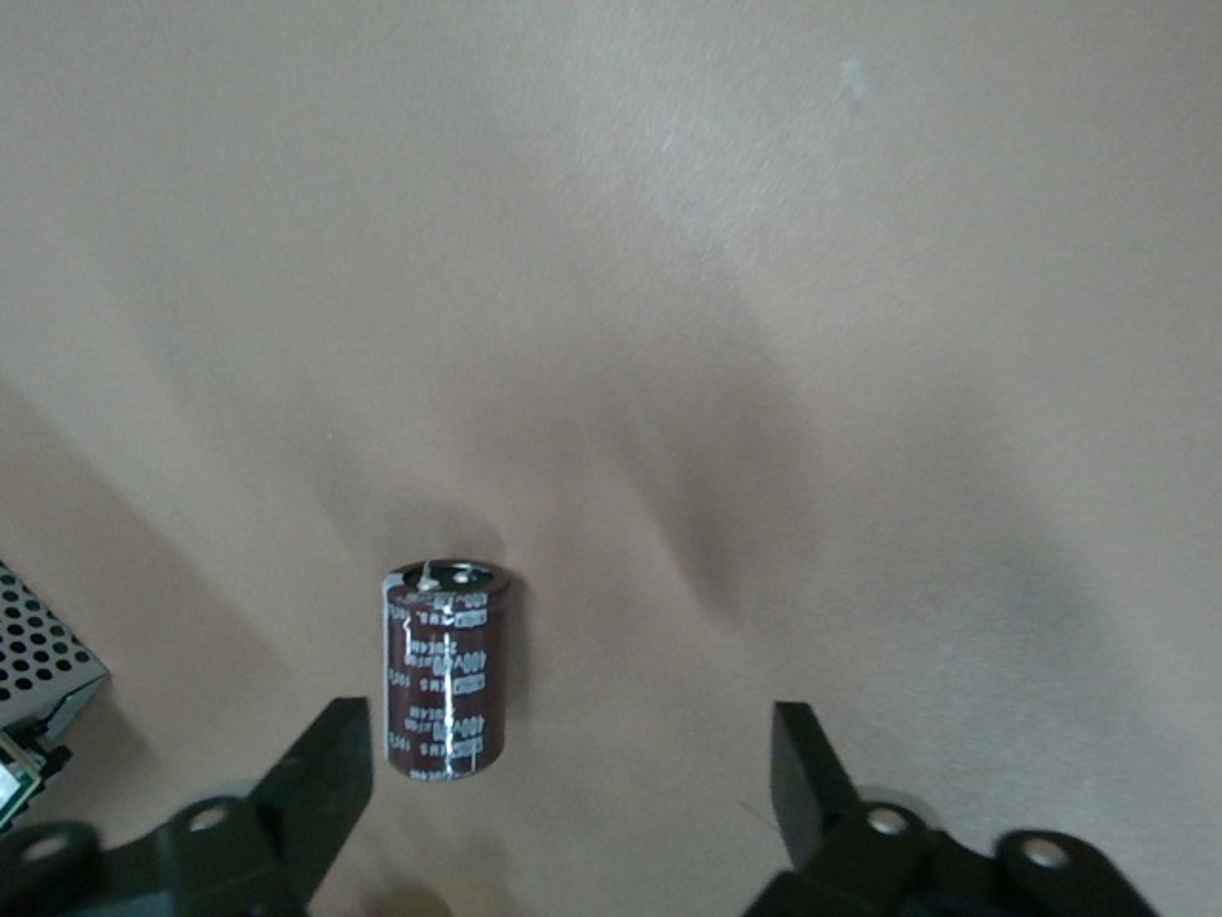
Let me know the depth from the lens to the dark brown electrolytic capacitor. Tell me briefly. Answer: Roughly 17.1 cm from the viewpoint.
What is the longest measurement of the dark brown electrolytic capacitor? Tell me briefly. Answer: Probably 5.2 cm.
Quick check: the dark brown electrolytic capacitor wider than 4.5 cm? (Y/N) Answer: N
